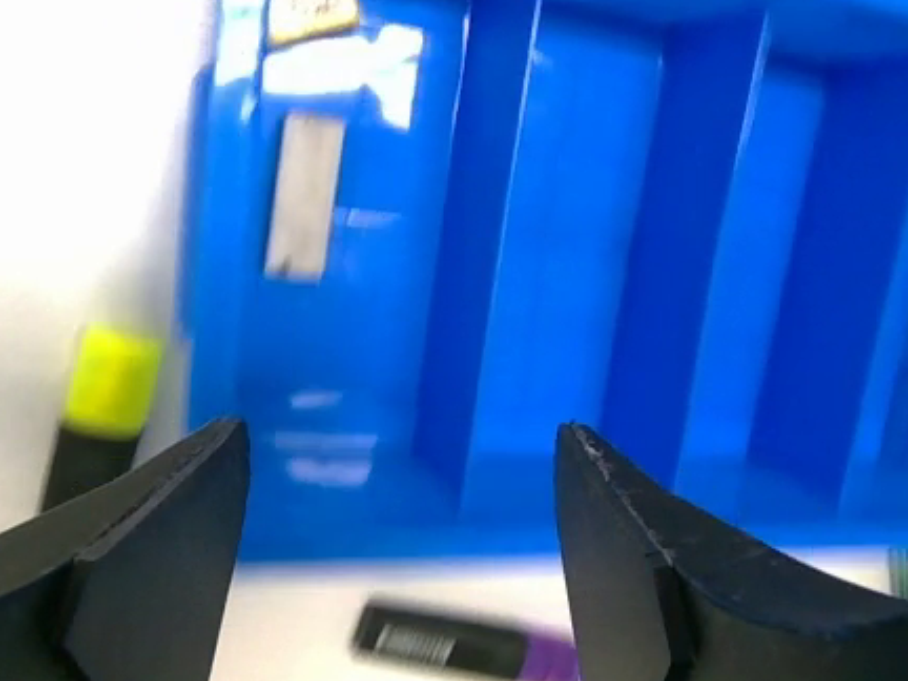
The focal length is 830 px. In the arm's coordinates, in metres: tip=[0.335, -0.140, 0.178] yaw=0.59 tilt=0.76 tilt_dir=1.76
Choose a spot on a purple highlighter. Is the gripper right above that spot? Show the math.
Purple highlighter: pixel (404, 633)
Going straight down, the gripper lands at: (263, 308)
Gap right in the picture ≈ 0.052 m
Gap up in the picture ≈ -0.138 m
Picture right, in the arm's axes = (cos(yaw), sin(yaw)) = (cos(0.59), sin(0.59)) = (0.831, 0.556)
Picture up, in the arm's axes = (-sin(yaw), cos(yaw)) = (-0.556, 0.831)
Move = gap right × picture right + gap up × picture up = 0.052 × (0.831, 0.556) + (-0.138) × (-0.556, 0.831) = (0.120, -0.086) m
Target = tip + move = (0.335, -0.140) + (0.120, -0.086) = (0.455, -0.226) m
Distance to move = √(0.120² + (-0.086)²) = 0.148 m
Lined up (within 0.02 m)? 0.148 ≥ 0.02, so no
